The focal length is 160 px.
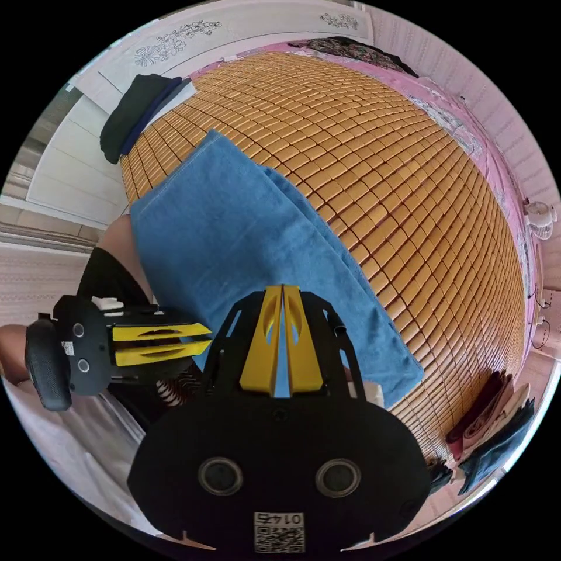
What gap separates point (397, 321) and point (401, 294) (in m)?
0.04

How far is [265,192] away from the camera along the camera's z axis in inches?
8.31

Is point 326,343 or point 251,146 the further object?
point 251,146

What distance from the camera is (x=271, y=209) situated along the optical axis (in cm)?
21.0

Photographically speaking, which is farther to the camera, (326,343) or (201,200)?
(201,200)

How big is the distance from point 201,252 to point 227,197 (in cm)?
9.0

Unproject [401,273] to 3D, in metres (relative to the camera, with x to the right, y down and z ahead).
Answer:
(0.185, -0.020, 0.216)

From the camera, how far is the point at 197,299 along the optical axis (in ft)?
0.73

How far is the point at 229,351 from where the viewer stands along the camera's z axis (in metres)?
0.07

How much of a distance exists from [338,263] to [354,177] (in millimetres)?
157

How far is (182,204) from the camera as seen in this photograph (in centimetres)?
22.2

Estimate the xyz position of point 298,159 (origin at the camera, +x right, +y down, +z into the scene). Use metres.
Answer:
(0.027, -0.212, 0.226)

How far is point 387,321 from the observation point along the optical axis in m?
0.21

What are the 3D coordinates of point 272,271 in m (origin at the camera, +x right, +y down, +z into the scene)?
(-0.013, -0.020, 0.213)

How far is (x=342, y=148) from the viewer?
222mm

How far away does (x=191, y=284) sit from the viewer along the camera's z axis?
22.2cm

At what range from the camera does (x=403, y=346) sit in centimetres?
20.3

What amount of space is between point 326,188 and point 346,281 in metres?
0.15

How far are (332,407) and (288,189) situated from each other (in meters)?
0.24

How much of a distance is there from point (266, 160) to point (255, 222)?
0.421 feet
